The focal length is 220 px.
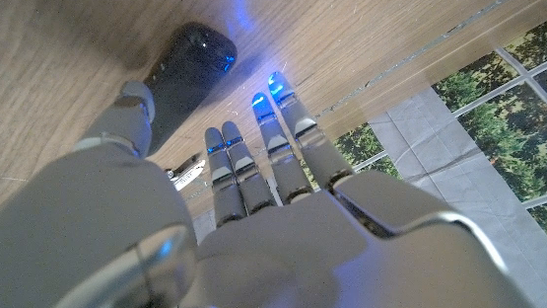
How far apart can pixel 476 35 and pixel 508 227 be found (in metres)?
0.34

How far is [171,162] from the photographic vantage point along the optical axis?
279 millimetres

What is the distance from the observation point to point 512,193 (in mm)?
455

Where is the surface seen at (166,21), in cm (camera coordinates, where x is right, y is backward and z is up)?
(-5.9, -11.7, 6.7)

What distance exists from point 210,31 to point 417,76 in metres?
0.41

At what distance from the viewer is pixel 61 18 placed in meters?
0.09

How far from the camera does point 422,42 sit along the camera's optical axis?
0.955 ft

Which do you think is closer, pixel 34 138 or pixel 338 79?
pixel 34 138

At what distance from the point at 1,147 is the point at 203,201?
46.7 centimetres

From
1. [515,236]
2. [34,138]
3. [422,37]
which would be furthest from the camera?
[515,236]

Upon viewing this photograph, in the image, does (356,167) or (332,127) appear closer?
(332,127)

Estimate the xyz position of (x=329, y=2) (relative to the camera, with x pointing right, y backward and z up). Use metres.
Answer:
(0.039, -0.159, 0.099)

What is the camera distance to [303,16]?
15.9 cm

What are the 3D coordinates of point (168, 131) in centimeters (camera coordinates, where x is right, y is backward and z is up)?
(-9.0, -18.2, 1.7)

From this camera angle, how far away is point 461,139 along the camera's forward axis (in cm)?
49.3

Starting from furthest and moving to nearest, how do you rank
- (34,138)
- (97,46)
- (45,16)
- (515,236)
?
(515,236)
(34,138)
(97,46)
(45,16)

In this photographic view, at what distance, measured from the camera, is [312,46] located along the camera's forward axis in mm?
197

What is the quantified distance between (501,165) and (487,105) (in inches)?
4.45

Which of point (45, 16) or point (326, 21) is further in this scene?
point (326, 21)

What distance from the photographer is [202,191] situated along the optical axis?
1.566 ft

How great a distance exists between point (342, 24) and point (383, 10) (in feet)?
0.14

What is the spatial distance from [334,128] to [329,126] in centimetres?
4.2

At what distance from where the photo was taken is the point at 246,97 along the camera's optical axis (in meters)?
0.22
